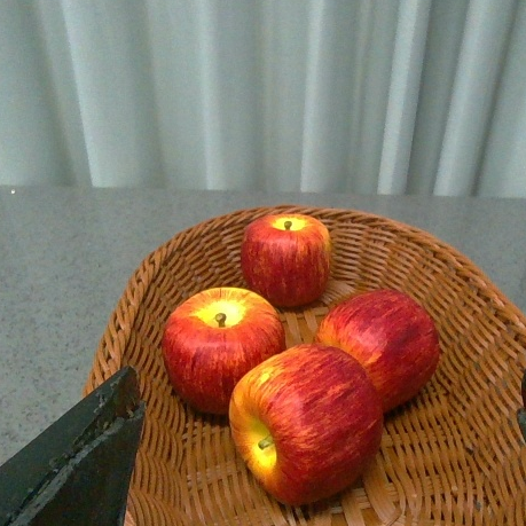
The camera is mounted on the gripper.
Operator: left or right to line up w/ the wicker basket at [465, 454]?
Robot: right
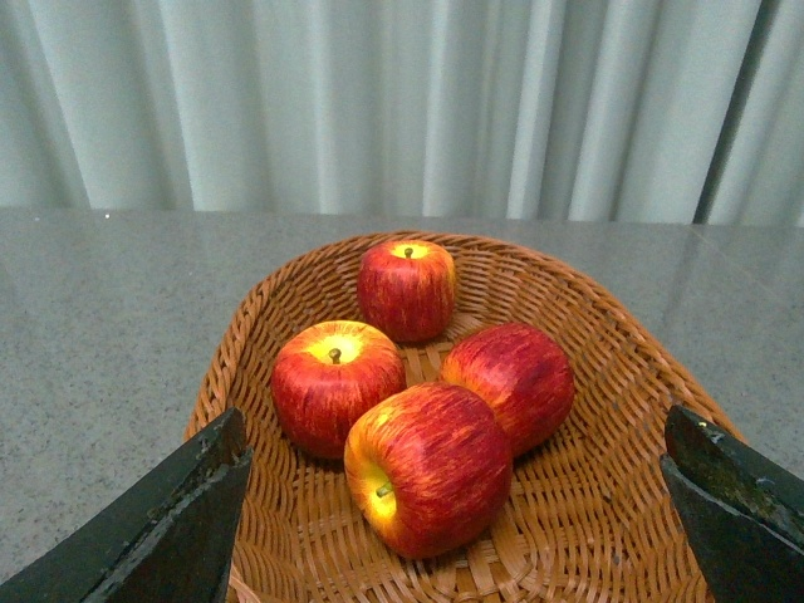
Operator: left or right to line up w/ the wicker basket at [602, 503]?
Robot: right
